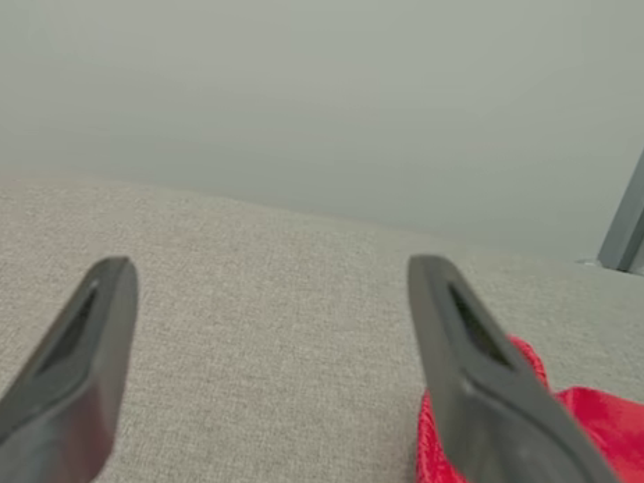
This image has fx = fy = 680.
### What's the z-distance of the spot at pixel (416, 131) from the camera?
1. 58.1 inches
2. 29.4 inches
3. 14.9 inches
2. 29.4 inches

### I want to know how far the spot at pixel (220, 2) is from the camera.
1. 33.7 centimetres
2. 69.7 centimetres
2. 69.7 centimetres

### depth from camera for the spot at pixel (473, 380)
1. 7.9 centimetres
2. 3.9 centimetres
1. 7.9 centimetres

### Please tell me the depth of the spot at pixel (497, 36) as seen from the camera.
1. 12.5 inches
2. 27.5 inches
2. 27.5 inches

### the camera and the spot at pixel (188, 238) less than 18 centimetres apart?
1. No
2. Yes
1. No

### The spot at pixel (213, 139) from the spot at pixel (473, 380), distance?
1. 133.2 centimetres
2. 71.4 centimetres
2. 71.4 centimetres

